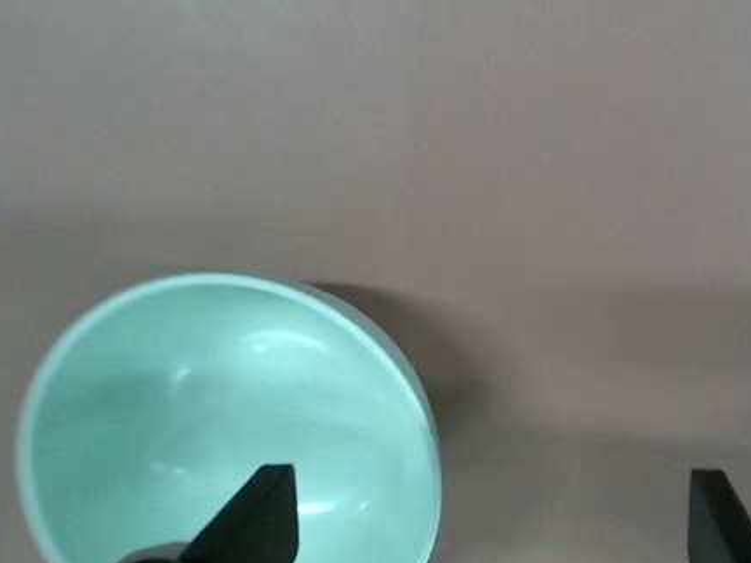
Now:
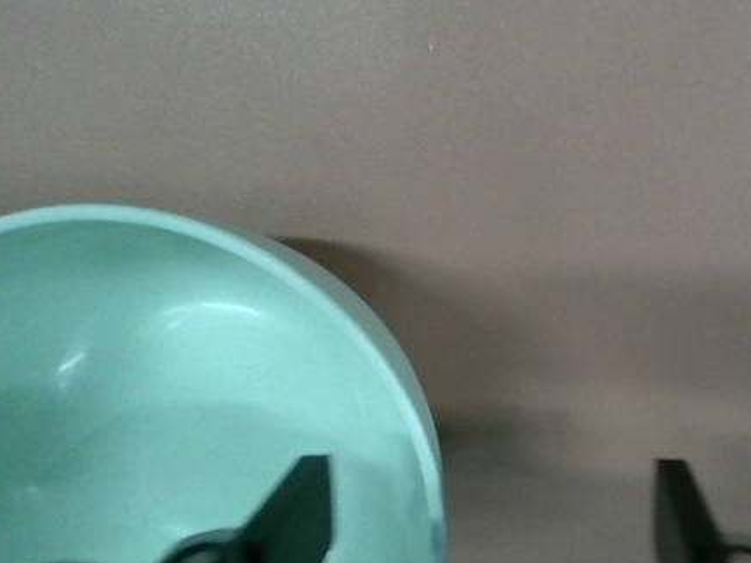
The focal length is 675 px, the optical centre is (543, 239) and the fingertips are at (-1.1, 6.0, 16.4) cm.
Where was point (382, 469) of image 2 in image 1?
[397, 451]
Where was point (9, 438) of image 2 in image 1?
[133, 424]
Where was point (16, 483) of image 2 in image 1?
[136, 453]
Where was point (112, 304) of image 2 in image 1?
[204, 335]
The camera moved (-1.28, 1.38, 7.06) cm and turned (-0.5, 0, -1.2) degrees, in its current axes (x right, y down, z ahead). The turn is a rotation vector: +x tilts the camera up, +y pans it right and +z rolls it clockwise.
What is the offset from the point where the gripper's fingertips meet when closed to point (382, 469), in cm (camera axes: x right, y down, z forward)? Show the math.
Match in image 1: (397, 451)
Lens distortion: small
Corrected for the turn = (397, 451) rotated by (0.5, 0, 1.2) degrees = (393, 441)
Shift in y = 441 - 469 = -28 px
Pixels from centre = 441 - 239 = 202 px
Depth = (focal length * move down - pixels from centre * move ahead) / shift = (675 * 1.38 - 202 * 7.06) / (-28) = (931.5 - 1426.12) / (-28) = -494.62 / (-28) = 17.7 cm
Right of the camera = (x - centre x) * depth / focal length = (382 - 543) * 17.7 / 675 = -4.2 cm
Down from the camera = (y - centre y) * depth / focal length = (469 - 239) * 17.7 / 675 = 6.0 cm
From the fingertips = (right, down, depth) - fingertips = (-4.2, 6.0, 17.7) - (-1.1, 6.0, 16.4) = (-3.1, 0.0, 1.3) cm
Between the fingers? maybe
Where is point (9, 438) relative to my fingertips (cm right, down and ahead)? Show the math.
Match in image 1: (133, 424)
Lens distortion: small
Corrected for the turn = (133, 424) rotated by (0.5, 0, 1.2) degrees = (130, 409)
Shift in x = 130 - 9 = 121 px
Pixels from centre = 130 - 543 = -413 px
Depth = (focal length * move right - pixels from centre * move ahead) / shift = (675 * (-1.28) - (-413) * 7.06) / 121 = (-864 - (-2915.78)) / 121 = 2051.78 / 121 = 17.0 cm
Right of the camera ~ -13.6 cm
Down from the camera ~ 5.1 cm
From the fingertips = (right, down, depth) - fingertips = (-13.6, 5.1, 17.0) - (-1.1, 6.0, 16.4) = (-12.5, -0.9, 0.6) cm
Between the fingers? no
